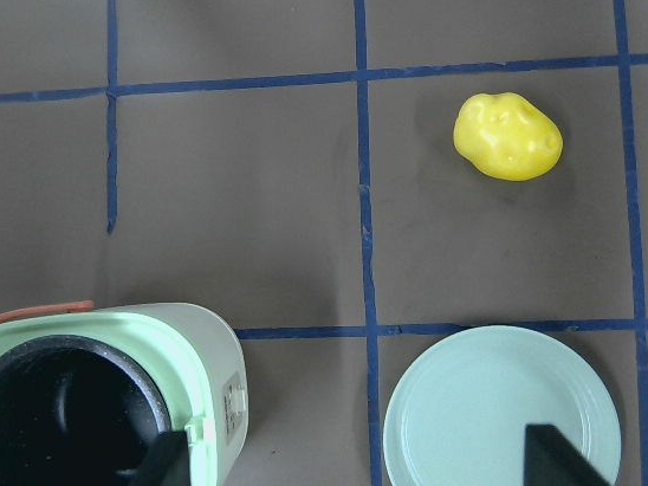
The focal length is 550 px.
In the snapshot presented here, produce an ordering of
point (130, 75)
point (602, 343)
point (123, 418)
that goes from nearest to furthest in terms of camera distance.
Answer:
point (123, 418)
point (602, 343)
point (130, 75)

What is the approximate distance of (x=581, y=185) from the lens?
506mm

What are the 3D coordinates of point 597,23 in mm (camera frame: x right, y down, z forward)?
(252, -203, 510)

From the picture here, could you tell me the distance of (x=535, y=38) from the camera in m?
0.513

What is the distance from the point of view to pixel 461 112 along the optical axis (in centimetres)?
48.1

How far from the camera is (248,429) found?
0.516 meters

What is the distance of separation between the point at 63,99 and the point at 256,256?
0.249 metres

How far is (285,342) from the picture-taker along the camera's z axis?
51.7cm

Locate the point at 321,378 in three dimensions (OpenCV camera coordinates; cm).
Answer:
(-0.3, 12.7, 51.4)

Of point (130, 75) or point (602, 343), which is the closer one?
point (602, 343)

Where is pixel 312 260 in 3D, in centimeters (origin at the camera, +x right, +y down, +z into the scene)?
(-1.1, 1.7, 51.9)

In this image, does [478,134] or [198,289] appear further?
[198,289]

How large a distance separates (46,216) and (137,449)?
0.243 metres

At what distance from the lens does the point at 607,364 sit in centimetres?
49.9

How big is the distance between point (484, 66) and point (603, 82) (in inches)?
4.27

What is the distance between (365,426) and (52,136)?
41.4 centimetres

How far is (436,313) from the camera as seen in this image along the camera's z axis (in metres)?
0.510

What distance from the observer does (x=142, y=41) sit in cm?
53.7

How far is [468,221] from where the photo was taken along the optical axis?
0.511 meters

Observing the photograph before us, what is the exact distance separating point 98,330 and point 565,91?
44.5 centimetres

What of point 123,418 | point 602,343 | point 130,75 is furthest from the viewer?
point 130,75

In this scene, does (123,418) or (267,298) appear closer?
(123,418)

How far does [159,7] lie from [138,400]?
1.224 feet
